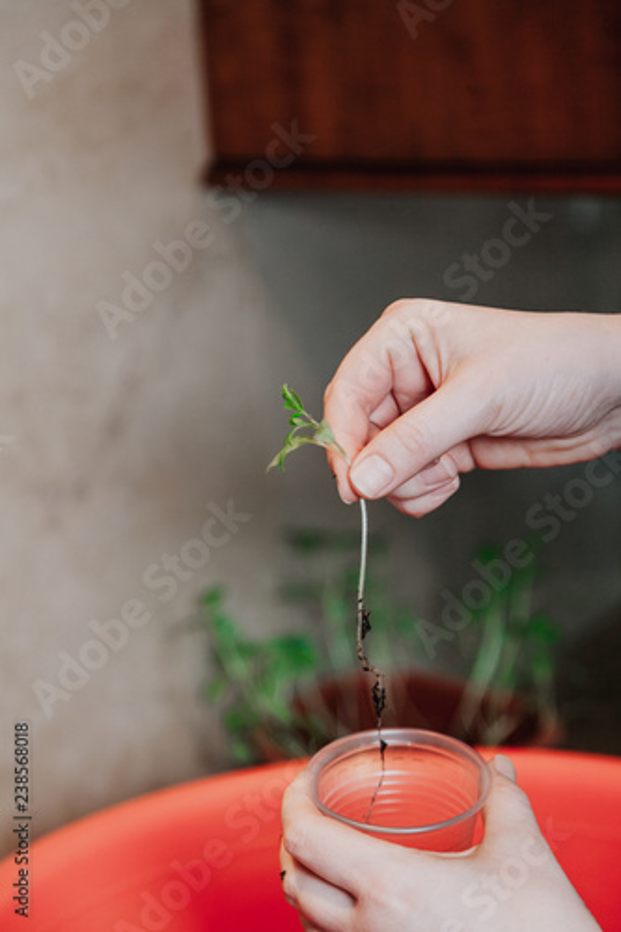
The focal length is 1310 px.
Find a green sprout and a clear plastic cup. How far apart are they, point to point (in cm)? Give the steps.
Green sprout: at (327, 442), depth ≈ 52.5 cm
Clear plastic cup: at (403, 787), depth ≈ 49.2 cm
Difference in the image plane ≈ 13.3 cm
Depth difference = 52.5 - 49.2 = 3.3 cm
Distance = √(difference in the image plane² + depth difference²) = √(13.3² + 3.3²) = 13.7 cm
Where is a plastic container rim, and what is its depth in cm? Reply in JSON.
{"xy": [396, 742], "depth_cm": 49.7}
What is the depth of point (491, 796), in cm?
47.0
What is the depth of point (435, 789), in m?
0.49
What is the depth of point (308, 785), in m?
0.48
